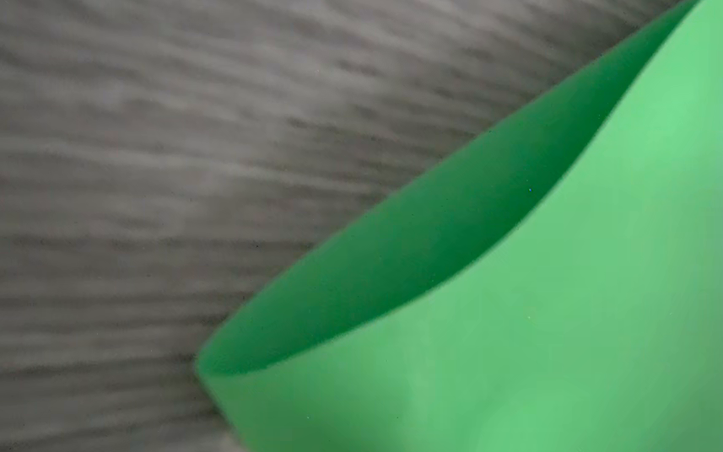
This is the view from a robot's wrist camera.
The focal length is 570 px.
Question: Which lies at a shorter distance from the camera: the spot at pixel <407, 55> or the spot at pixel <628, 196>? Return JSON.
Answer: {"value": "spot at pixel <407, 55>"}

